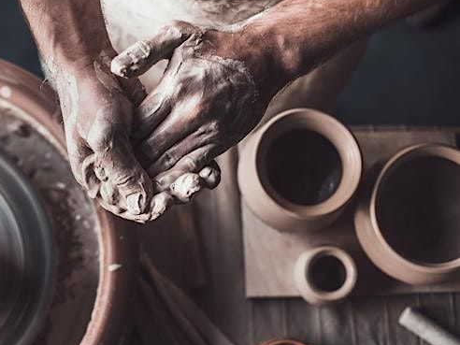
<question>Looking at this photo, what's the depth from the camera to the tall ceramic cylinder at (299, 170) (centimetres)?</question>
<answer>Somewhere near 126 cm.</answer>
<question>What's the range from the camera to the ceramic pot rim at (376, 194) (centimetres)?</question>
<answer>About 122 cm.</answer>
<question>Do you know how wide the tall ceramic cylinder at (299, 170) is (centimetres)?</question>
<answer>12 cm wide.</answer>
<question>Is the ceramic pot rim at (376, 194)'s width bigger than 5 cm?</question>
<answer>yes</answer>
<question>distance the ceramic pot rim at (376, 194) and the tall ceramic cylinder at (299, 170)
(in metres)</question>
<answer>Close to 0.08 m.</answer>
